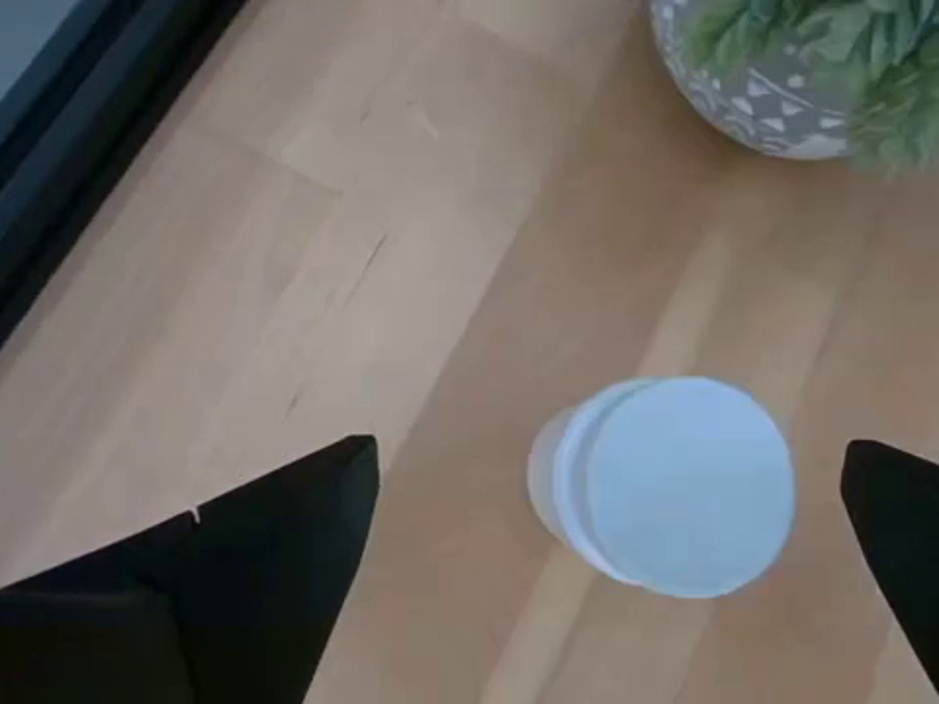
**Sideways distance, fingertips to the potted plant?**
2.2 inches right.

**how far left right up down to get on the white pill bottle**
0.5 inches right, then 0.0 inches down.

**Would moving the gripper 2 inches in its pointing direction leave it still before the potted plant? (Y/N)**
N.

